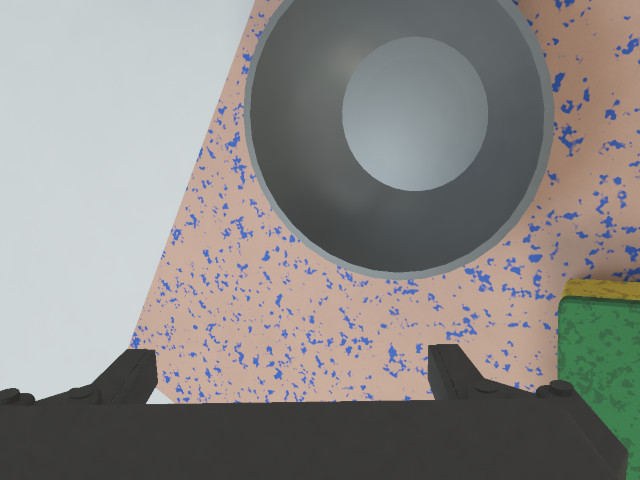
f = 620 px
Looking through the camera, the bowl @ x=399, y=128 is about 0.247 m away.
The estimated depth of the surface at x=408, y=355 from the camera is 0.277 m.
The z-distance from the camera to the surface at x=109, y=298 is 0.354 m.
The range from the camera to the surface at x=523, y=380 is 0.256 m.
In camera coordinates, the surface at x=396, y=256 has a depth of 0.236 m.
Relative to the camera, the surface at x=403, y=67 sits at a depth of 0.240 m.
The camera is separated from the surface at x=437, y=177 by 0.245 m.
